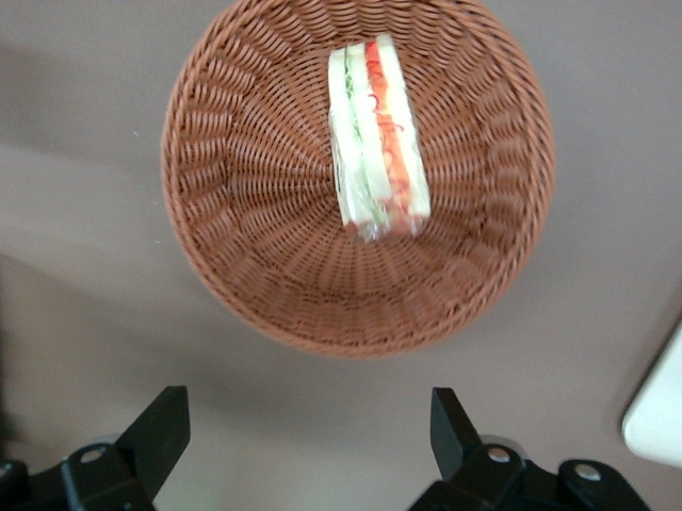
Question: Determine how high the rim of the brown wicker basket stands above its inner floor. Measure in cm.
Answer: 4.4 centimetres

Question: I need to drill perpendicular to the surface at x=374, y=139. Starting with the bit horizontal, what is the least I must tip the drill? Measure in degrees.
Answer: 53 degrees

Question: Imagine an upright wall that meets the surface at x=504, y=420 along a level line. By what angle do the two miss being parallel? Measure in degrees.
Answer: 90 degrees

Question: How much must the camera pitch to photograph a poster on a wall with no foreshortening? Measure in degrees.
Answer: 71 degrees

